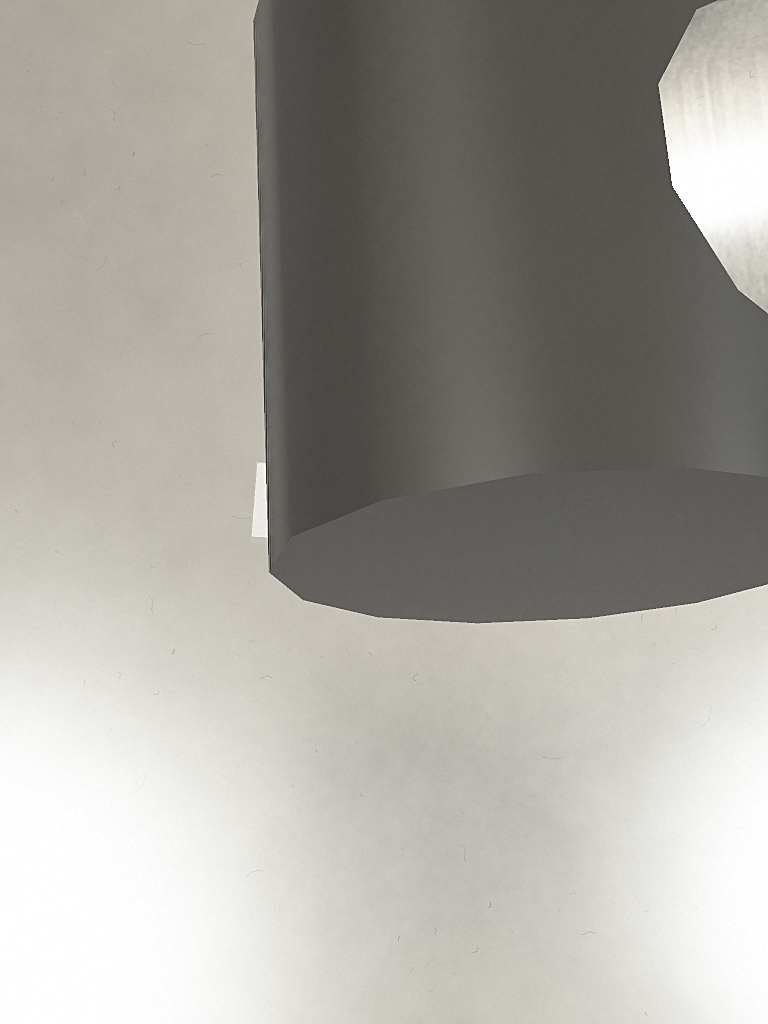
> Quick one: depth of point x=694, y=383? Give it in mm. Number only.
234
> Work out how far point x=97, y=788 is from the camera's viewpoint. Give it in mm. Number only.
783
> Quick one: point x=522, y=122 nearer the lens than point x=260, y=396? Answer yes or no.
yes
